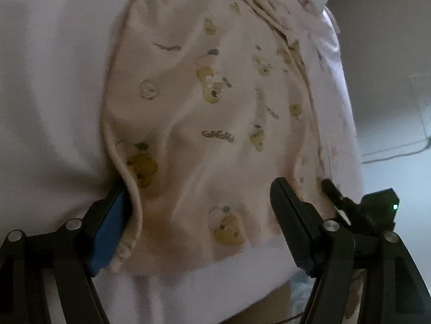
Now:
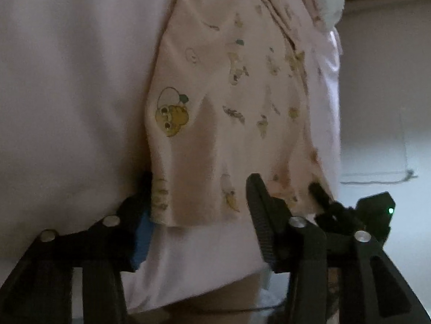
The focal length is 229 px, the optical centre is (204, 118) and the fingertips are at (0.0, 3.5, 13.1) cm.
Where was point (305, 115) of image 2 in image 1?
[309, 108]
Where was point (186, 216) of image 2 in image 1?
[172, 265]
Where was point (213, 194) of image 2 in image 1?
[199, 234]
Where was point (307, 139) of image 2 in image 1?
[315, 134]
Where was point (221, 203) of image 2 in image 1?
[211, 243]
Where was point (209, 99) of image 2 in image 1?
[181, 132]
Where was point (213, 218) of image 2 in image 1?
[203, 261]
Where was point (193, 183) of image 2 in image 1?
[175, 229]
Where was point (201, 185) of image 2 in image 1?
[185, 228]
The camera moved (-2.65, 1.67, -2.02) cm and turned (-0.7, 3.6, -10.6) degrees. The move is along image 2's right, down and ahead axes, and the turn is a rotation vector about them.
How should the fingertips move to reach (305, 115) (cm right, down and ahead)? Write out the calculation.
Same point in image 1: (309, 108)
Lens distortion: small
With the camera's turn undone = (309, 108) rotated by (0.7, -3.6, 10.6) degrees = (292, 123)
Parallax in x = 292 − 305 = -13 px
Pixels from centre = 292 − 204 = 88 px
Depth = (focal length × move right − pixels from centre × move ahead) / parallax = (229 × (-2.65) − 88 × (-2.02)) / (-13) = (-606.85 − (-177.76)) / (-13) = -429.09 / (-13) = 33.0 cm
Right of the camera ≈ 15.6 cm
Down from the camera ≈ -0.6 cm
Offset = (right, down, depth) − fingertips = (15.6, -0.6, 33.0) − (0.0, 3.5, 13.1) = (15.6, -4.1, 19.9) cm
Between the fingers? no
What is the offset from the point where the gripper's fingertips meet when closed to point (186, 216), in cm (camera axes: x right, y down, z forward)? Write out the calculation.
Same point in image 1: (172, 265)
Lens distortion: too large to triangulate
Depth by eye ≈ 11.7 cm
Right of the camera ≈ -1.0 cm
Down from the camera ≈ 5.3 cm
Offset = (right, down, depth) − fingertips = (-1.0, 5.3, 11.7) − (0.0, 3.5, 13.1) = (-1.0, 1.8, -1.4) cm
Between the fingers? maybe
